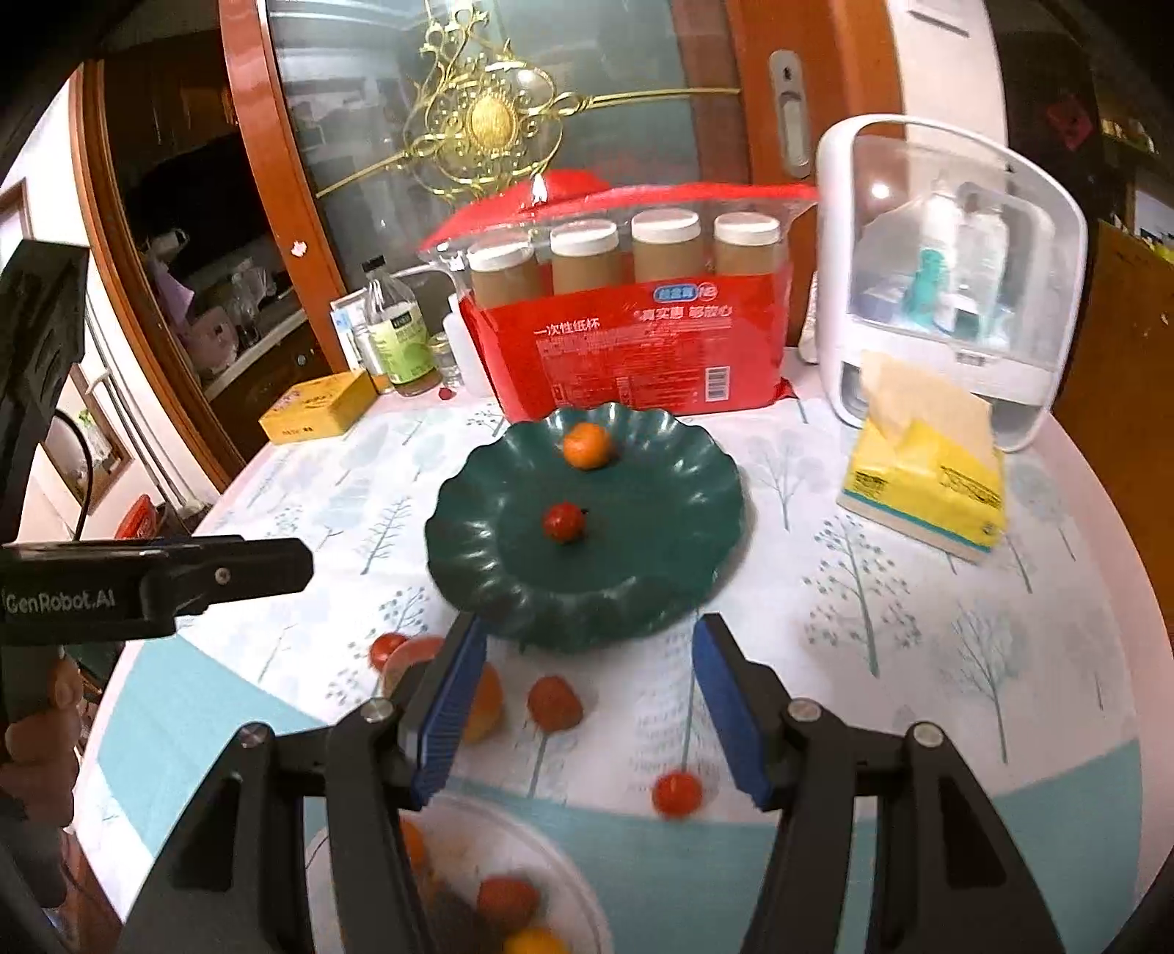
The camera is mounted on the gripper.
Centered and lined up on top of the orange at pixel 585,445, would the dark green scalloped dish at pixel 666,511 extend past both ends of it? yes
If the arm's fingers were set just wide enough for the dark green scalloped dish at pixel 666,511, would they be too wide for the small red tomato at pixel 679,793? yes
